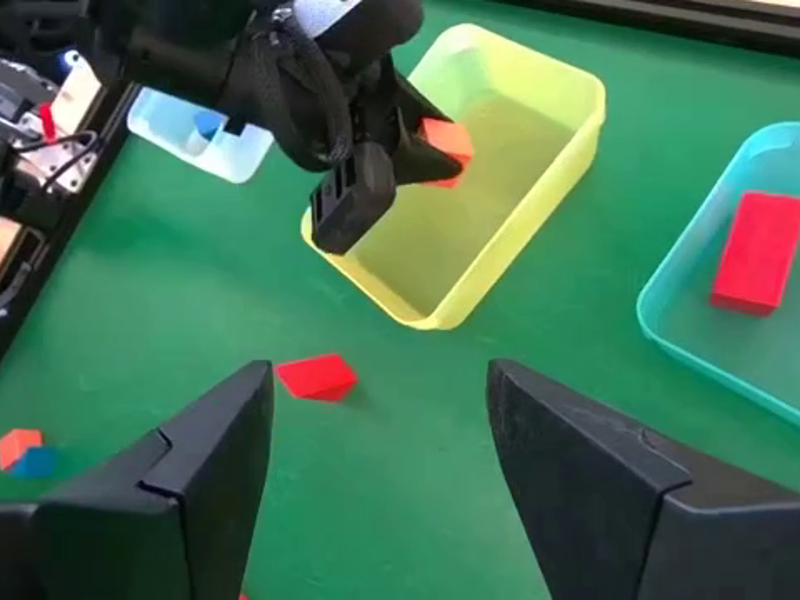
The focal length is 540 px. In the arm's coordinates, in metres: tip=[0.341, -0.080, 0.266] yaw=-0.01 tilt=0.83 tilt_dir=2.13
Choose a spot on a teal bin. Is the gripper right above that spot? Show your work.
Teal bin: pixel (795, 357)
Where the gripper would land: (586, 435)
Error right in the picture ≈ 0.116 m
Error up in the picture ≈ 0.040 m
Picture right, in the arm's axes = (cos(yaw), sin(yaw)) = (cos(-0.01), sin(-0.01)) = (1.000, -0.010)
Picture up, in the arm's axes = (-sin(yaw), cos(yaw)) = (0.010, 1.000)
Move = error right × picture right + error up × picture up = 0.116 × (1.000, -0.010) + 0.040 × (0.010, 1.000) = (0.116, 0.039) m
Target = tip + move = (0.341, -0.080) + (0.116, 0.039) = (0.457, -0.041) m
Distance to move = √(0.116² + 0.039²) = 0.122 m
Lined up (within 0.02 m)? 0.122 ≥ 0.02, so no
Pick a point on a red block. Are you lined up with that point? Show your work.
Red block: pixel (769, 217)
Where the gripper would land: (586, 435)
Error right in the picture ≈ 0.114 m
Error up in the picture ≈ 0.113 m
Picture right, in the arm's axes = (cos(yaw), sin(yaw)) = (cos(-0.01), sin(-0.01)) = (1.000, -0.010)
Picture up, in the arm's axes = (-sin(yaw), cos(yaw)) = (0.010, 1.000)
Move = error right × picture right + error up × picture up = 0.114 × (1.000, -0.010) + 0.113 × (0.010, 1.000) = (0.115, 0.112) m
Target = tip + move = (0.341, -0.080) + (0.115, 0.112) = (0.456, 0.032) m
Distance to move = √(0.115² + 0.112²) = 0.161 m
Lined up (within 0.02 m)? 0.161 ≥ 0.02, so no
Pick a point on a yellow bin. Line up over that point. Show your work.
Yellow bin: pixel (429, 260)
Where the gripper would land: (586, 435)
Error right in the picture ≈ -0.096 m
Error up in the picture ≈ 0.136 m
Picture right, in the arm's axes = (cos(yaw), sin(yaw)) = (cos(-0.01), sin(-0.01)) = (1.000, -0.010)
Picture up, in the arm's axes = (-sin(yaw), cos(yaw)) = (0.010, 1.000)
Move = error right × picture right + error up × picture up = -0.096 × (1.000, -0.010) + 0.136 × (0.010, 1.000) = (-0.095, 0.137) m
Target = tip + move = (0.341, -0.080) + (-0.095, 0.137) = (0.246, 0.057) m
Distance to move = √((-0.095)² + 0.137²) = 0.167 m
Lined up before the move (within 0.02 m)? 0.167 ≥ 0.02, so no
